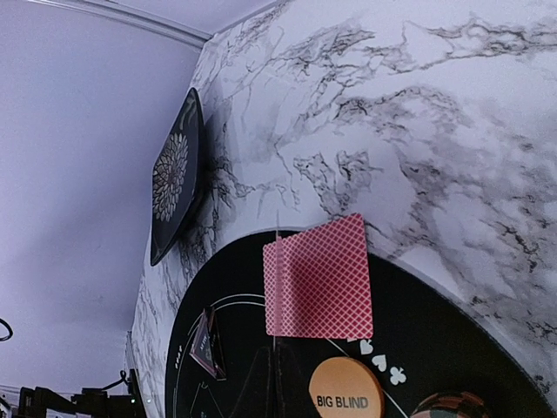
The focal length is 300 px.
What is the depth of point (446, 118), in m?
0.116
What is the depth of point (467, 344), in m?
0.089
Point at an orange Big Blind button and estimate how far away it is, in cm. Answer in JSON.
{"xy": [345, 389], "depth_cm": 12.7}
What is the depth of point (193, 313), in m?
0.305
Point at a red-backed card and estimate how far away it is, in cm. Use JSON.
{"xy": [324, 300], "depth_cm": 15.6}
